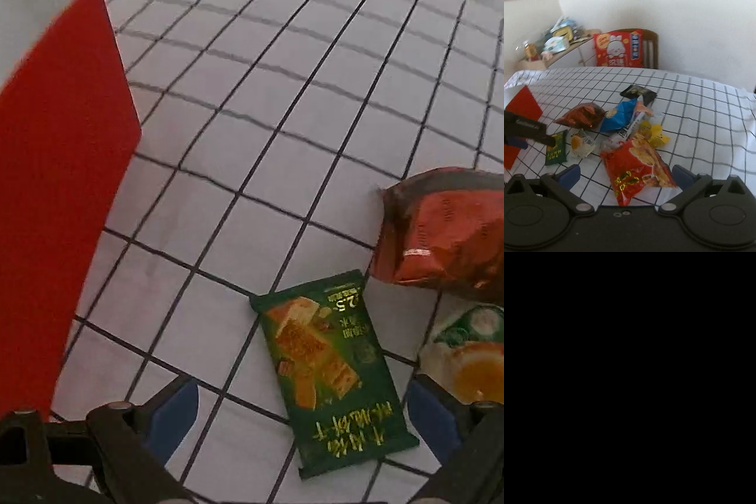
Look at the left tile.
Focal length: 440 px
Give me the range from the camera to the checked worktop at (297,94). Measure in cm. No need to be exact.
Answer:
25 centimetres
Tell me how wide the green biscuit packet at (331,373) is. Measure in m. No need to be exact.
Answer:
0.05 metres
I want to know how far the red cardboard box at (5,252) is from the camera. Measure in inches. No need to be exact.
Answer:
5 inches
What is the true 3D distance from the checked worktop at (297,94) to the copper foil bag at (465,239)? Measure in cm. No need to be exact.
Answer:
15 centimetres
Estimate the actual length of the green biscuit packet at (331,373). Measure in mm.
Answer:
84 millimetres
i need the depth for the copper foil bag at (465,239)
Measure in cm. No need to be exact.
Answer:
16 centimetres
